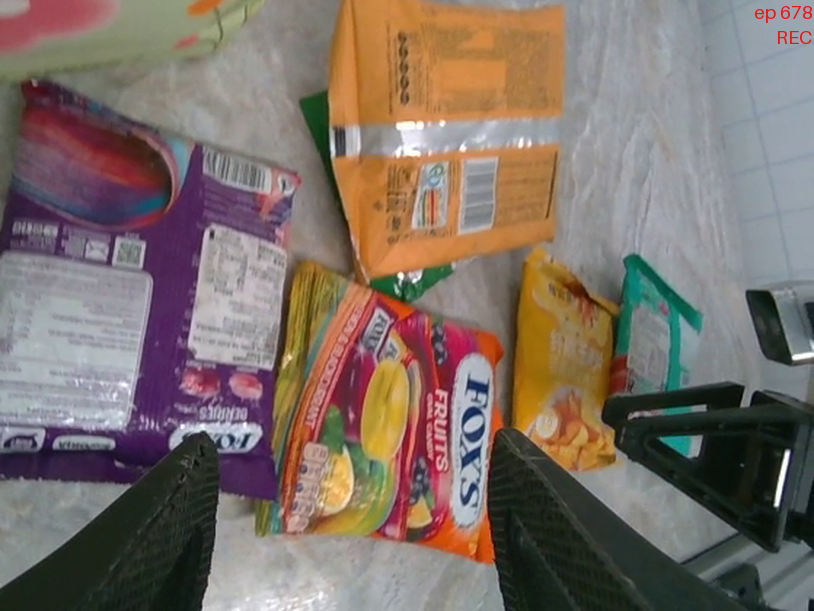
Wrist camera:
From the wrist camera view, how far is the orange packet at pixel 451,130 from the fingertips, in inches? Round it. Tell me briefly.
10 inches from the fingertips.
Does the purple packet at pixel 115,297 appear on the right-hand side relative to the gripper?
No.
